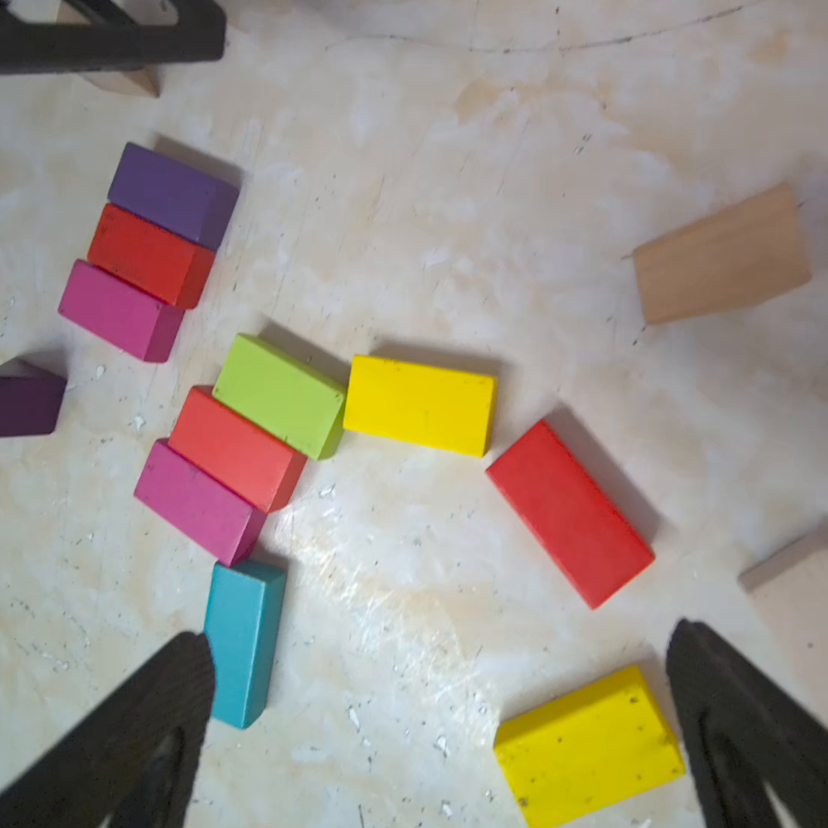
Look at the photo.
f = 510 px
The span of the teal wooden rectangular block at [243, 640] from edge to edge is 3.2 cm.
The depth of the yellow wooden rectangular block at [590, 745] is 18.2 cm.
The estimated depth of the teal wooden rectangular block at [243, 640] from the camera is 22.0 cm.
